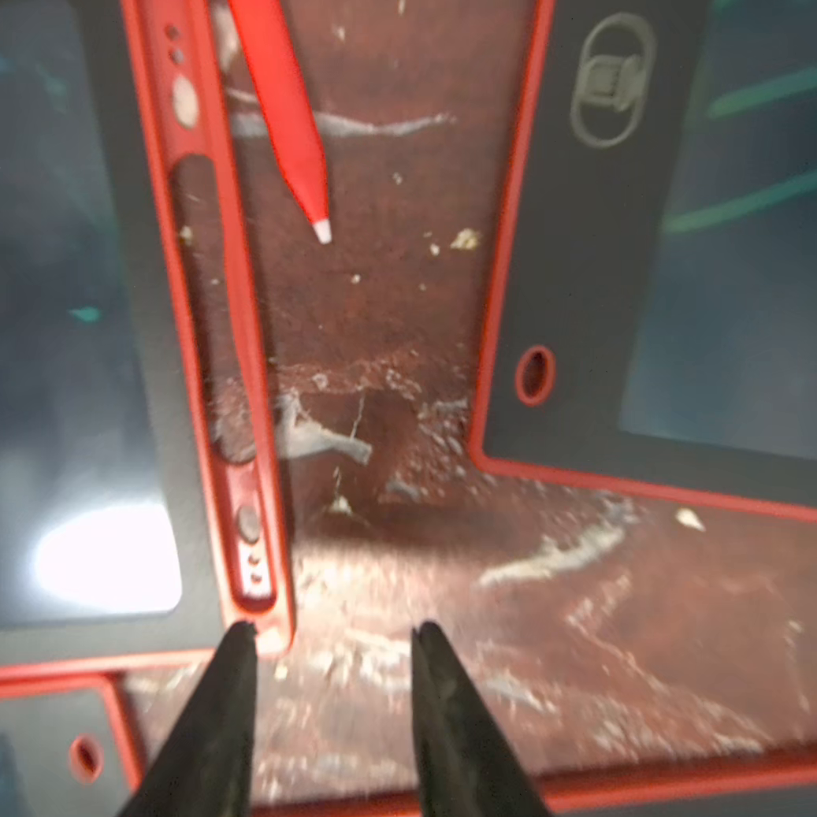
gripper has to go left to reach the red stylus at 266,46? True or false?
True.
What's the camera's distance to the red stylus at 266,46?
~10.1 cm.
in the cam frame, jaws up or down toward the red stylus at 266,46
Up.
